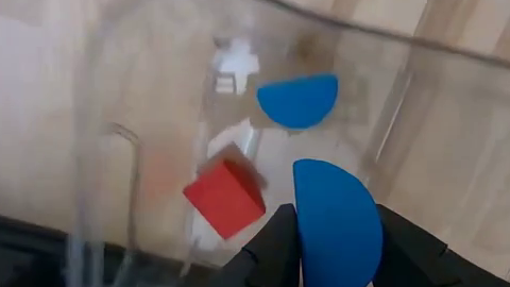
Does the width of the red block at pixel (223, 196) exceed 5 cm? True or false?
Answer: False
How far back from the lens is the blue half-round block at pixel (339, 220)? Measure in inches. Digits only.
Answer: 3.4
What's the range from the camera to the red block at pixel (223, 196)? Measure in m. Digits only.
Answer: 0.184
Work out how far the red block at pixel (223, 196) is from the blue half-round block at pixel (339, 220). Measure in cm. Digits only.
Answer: 11.0
